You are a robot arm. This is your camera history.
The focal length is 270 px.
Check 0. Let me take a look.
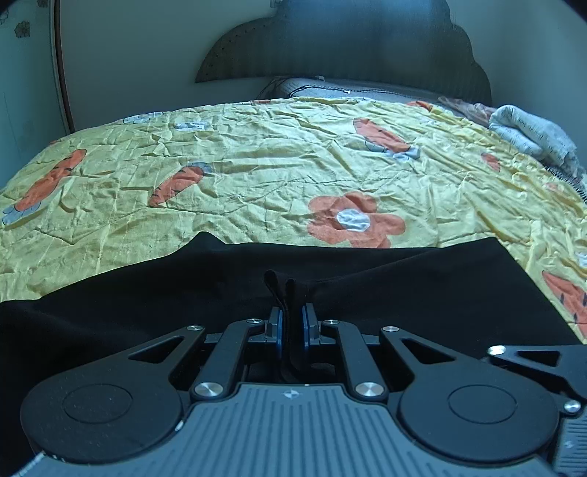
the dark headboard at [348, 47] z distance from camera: 1143 mm
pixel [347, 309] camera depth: 168 mm
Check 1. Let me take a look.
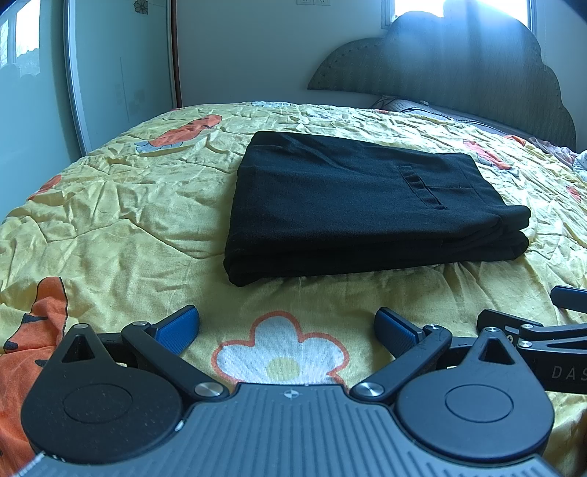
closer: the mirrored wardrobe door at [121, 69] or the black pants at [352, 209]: The black pants
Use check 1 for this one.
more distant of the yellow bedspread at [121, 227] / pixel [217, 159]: Pixel [217, 159]
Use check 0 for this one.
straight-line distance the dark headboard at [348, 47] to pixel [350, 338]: 1533 mm
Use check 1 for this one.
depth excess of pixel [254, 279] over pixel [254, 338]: 28 mm
